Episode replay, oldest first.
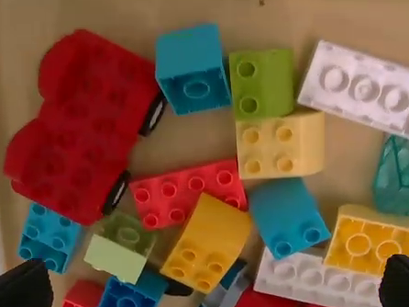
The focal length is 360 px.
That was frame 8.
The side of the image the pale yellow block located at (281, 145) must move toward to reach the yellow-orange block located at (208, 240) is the left.
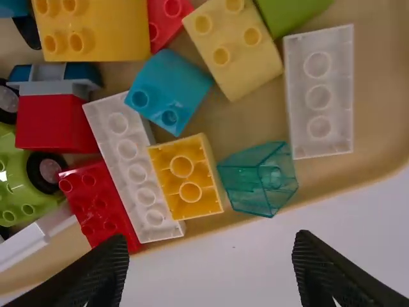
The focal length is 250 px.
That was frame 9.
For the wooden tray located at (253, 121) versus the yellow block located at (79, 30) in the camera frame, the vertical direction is down.
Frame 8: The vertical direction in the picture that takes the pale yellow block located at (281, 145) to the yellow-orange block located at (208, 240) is down.
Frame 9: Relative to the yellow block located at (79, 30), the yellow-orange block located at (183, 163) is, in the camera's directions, 0.045 metres right, 0.062 metres down and 0.026 metres forward.
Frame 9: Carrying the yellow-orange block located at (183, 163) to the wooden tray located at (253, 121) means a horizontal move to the right in the frame.
